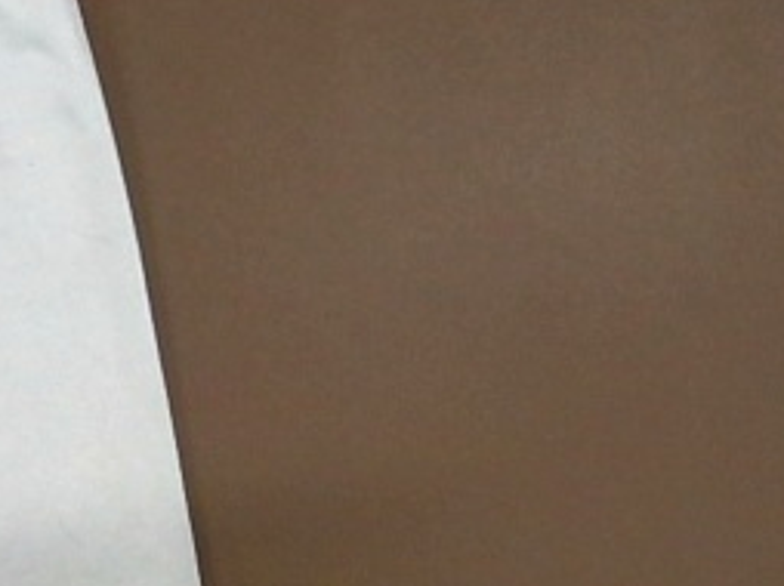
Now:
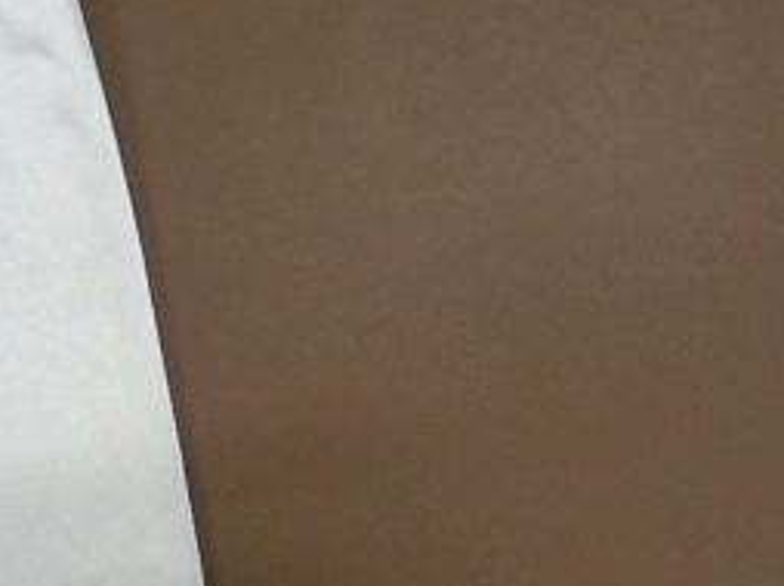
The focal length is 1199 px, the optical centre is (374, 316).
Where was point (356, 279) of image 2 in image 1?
[349, 270]
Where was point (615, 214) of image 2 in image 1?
[603, 205]
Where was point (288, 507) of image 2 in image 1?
[282, 496]
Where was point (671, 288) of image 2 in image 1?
[659, 278]
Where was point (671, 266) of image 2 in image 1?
[658, 257]
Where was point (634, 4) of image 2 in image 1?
[619, 1]
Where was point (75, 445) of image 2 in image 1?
[71, 435]
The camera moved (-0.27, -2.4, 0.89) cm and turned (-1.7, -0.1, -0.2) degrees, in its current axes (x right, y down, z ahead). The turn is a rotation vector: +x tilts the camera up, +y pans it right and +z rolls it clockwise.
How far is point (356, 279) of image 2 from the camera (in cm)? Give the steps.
In image 1: (349, 270)
Lens distortion: small
Without the rotation = (349, 270) rotated by (1.7, 0.1, 0.2) degrees = (351, 234)
Disparity in y = 234 - 279 = -45 px
Pixels from centre = 234 - 316 = -82 px
Depth = (focal length * move down - pixels from centre * move ahead) / disparity = (1199 * (-2.4) - (-82) * 0.89) / (-45) = (-2877.6 - (-72.98)) / (-45) = -2804.62 / (-45) = 62.3 cm
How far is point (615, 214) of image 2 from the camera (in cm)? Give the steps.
In image 1: (603, 205)
Lens distortion: small
Without the rotation = (603, 205) rotated by (1.7, 0.1, 0.2) degrees = (606, 170)
Disparity in y = 170 - 214 = -44 px
Pixels from centre = 170 - 316 = -146 px
Depth = (focal length * move down - pixels from centre * move ahead) / disparity = (1199 * (-2.4) - (-146) * 0.89) / (-44) = (-2877.6 - (-129.94)) / (-44) = -2747.66 / (-44) = 62.4 cm
